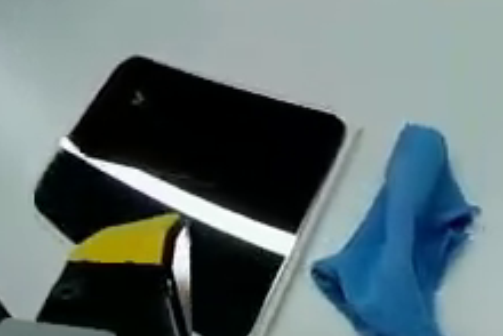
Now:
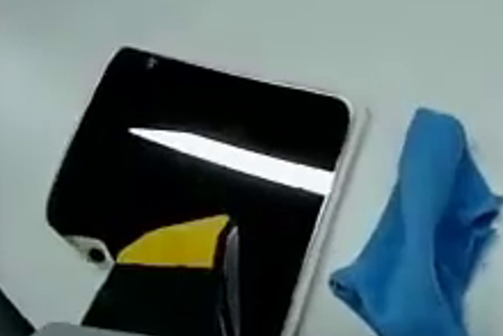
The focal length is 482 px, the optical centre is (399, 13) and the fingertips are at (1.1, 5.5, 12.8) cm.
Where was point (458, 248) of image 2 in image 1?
[433, 247]
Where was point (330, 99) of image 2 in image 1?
[327, 115]
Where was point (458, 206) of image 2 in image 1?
[435, 211]
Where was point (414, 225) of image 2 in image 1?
[396, 224]
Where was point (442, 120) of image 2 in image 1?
[428, 134]
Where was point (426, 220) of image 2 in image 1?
[407, 220]
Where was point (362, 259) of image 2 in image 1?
[345, 250]
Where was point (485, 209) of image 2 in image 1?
[459, 214]
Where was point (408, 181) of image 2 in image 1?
[393, 185]
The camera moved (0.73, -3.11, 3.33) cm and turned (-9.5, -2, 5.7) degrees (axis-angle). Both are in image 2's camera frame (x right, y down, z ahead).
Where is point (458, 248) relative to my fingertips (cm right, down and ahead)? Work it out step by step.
Same point in image 1: (433, 247)
Lens distortion: large, but it has little effect on this depth
With the camera's turn undone = (433, 247) rotated by (9.5, 2, -5.7) degrees = (465, 151)
Disparity in y = 151 - 248 = -97 px
Pixels from centre = 151 - 13 = 138 px
Depth = (focal length * move down - pixels from centre * move ahead) / disparity = (482 * (-3.11) - 138 * 3.33) / (-97) = (-1499.02 - 459.54) / (-97) = -1958.56 / (-97) = 20.2 cm
Right of the camera: about 2.7 cm
Down from the camera: about 10.8 cm
Offset = (right, down, depth) - fingertips = (2.7, 10.8, 20.2) - (1.1, 5.5, 12.8) = (1.6, 5.3, 7.4) cm
Between the fingers? no
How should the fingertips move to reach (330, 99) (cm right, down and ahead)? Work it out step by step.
Same point in image 1: (327, 115)
Lens distortion: small
With the camera's turn undone = (327, 115) rotated by (9.5, 2, -5.7) degrees = (352, 39)
Disparity in y = 39 - 99 = -60 px
Pixels from centre = 39 - 13 = 26 px
Depth = (focal length * move down - pixels from centre * move ahead) / disparity = (482 * (-3.11) - 26 * 3.33) / (-60) = (-1499.02 - 86.58) / (-60) = -1585.6 / (-60) = 26.4 cm
Right of the camera = (x - centre x) * depth / focal length = (330 - 399) * 26.4 / 482 = -3.8 cm
Down from the camera = (y - centre y) * depth / focal length = (99 - 13) * 26.4 / 482 = 4.7 cm
Offset = (right, down, depth) - fingertips = (-3.8, 4.7, 26.4) - (1.1, 5.5, 12.8) = (-4.9, -0.8, 13.6) cm
Between the fingers? no
